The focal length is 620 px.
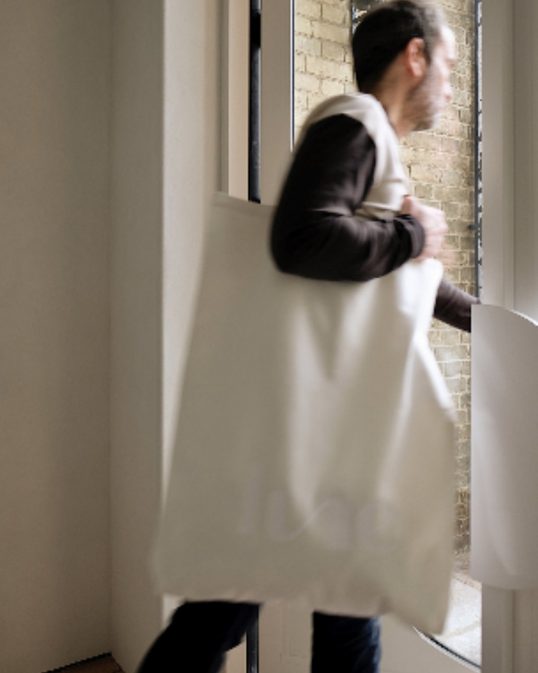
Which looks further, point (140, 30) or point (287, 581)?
point (140, 30)

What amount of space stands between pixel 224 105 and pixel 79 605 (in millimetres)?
1558

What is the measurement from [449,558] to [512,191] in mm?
596

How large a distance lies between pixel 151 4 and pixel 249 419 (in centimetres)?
134

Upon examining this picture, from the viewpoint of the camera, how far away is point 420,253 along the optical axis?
32.4 inches

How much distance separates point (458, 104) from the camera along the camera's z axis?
1132 mm

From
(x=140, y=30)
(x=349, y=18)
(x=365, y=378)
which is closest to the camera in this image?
(x=365, y=378)

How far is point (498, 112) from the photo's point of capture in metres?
1.01

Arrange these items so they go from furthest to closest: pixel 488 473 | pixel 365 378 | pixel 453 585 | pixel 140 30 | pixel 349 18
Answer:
pixel 140 30, pixel 349 18, pixel 453 585, pixel 488 473, pixel 365 378

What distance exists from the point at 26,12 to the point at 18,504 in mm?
1461

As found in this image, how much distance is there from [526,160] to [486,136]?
0.26 ft

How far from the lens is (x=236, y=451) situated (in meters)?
0.82

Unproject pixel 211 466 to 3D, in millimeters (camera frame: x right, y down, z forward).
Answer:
(-77, 175, 839)

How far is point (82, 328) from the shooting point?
195 centimetres

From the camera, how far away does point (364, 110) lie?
80cm

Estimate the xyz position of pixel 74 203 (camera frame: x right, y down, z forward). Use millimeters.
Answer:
(-604, -414, 1935)

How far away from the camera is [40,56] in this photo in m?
1.87

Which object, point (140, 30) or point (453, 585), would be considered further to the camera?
point (140, 30)

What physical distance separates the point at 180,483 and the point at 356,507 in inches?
9.7

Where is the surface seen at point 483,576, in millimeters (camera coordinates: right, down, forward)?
(333, 371, 962)

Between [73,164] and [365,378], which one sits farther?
[73,164]

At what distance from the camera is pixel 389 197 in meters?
0.83

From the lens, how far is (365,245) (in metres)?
0.78
